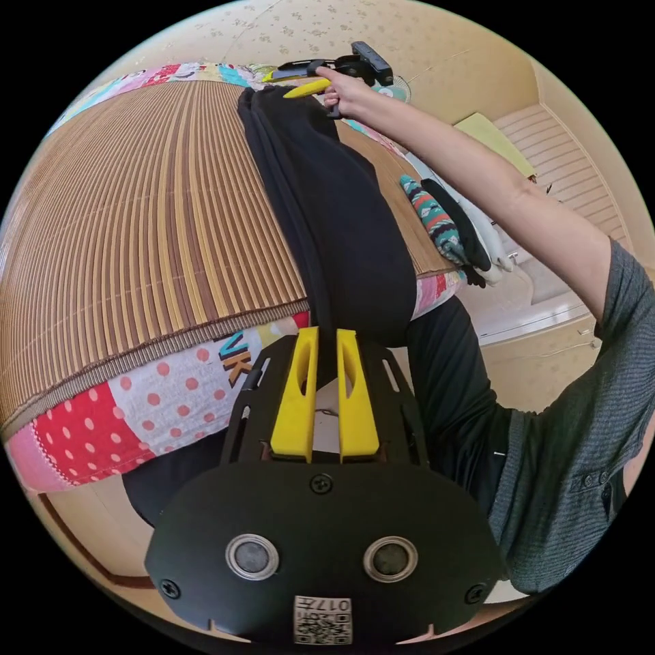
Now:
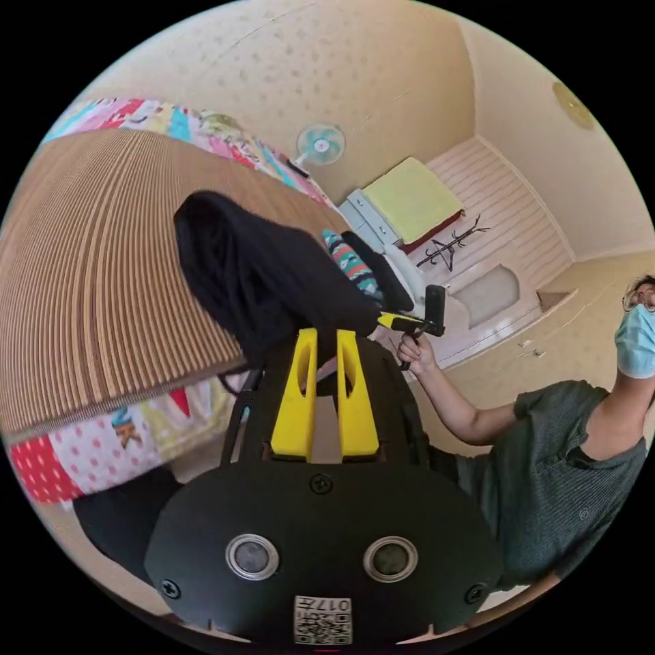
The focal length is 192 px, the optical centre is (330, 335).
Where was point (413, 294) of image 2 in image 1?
[489, 254]
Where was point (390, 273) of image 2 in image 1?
[470, 228]
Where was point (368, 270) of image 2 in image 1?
[451, 221]
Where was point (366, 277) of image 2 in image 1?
[449, 228]
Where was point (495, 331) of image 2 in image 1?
[553, 314]
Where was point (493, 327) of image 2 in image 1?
[553, 309]
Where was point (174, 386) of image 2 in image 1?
[296, 305]
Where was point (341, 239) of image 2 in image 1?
[421, 187]
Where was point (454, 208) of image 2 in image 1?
[526, 173]
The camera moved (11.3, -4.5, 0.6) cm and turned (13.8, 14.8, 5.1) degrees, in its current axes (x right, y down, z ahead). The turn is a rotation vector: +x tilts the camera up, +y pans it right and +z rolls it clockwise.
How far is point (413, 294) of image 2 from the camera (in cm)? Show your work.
In image 1: (489, 254)
Lens distortion: too large to triangulate
Depth ≈ 106.6 cm
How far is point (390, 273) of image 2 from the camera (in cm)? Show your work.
In image 1: (470, 228)
Lens distortion: too large to triangulate
Depth ≈ 86.0 cm
